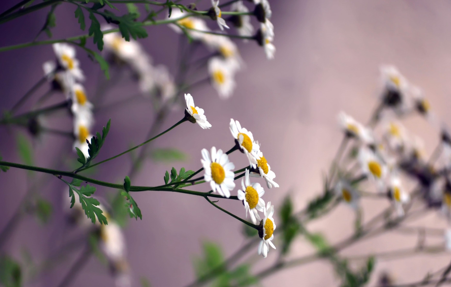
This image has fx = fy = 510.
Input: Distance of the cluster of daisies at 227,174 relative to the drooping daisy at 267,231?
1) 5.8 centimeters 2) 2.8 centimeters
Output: 2
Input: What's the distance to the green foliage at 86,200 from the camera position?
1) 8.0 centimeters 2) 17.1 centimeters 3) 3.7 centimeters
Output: 2
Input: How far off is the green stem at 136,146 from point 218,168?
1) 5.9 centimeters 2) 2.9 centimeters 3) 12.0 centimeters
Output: 2
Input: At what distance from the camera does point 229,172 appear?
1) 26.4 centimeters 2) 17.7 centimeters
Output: 2
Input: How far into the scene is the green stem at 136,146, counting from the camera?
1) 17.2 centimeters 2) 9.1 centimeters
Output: 1
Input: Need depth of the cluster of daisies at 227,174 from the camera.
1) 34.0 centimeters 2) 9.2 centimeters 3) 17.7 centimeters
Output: 3
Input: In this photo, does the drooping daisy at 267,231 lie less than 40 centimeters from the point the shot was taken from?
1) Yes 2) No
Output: 1
